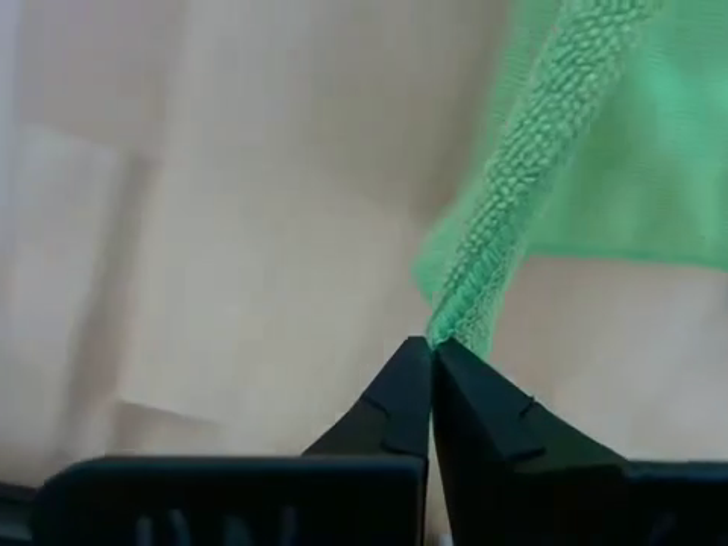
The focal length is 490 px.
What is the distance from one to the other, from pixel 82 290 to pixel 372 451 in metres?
0.18

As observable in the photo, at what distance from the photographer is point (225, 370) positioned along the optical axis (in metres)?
0.21

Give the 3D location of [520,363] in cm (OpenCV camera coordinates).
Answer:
(7.1, 4.1, 21.7)

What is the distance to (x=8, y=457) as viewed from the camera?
0.23 metres

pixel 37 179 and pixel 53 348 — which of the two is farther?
pixel 53 348

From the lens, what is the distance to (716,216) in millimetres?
188

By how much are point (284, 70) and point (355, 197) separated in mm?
51

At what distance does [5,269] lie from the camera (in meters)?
0.19

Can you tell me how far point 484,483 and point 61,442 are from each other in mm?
224

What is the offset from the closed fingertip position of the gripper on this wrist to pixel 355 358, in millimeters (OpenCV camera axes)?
(-19, 17, 104)

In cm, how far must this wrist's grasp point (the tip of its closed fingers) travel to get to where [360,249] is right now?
9.2

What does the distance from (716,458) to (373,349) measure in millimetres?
192

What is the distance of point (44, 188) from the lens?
0.18 metres

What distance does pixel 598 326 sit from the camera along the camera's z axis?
0.21 m

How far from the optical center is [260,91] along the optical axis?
0.17 meters

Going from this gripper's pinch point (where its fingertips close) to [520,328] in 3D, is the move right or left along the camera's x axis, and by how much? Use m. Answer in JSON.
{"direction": "right", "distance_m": 0.053}

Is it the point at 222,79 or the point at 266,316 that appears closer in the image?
the point at 222,79

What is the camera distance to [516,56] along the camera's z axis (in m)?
0.17

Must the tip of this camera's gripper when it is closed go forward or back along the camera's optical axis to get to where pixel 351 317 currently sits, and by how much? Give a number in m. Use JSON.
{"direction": "forward", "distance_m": 0.097}

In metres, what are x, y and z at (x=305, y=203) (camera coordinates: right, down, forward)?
(-0.022, -0.026, 0.188)

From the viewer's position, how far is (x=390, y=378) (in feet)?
0.27

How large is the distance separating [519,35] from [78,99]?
15.2 cm

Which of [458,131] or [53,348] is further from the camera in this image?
[53,348]

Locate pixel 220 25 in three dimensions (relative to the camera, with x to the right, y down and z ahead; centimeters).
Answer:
(-4.7, -8.2, 16.5)

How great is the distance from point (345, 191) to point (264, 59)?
53 mm
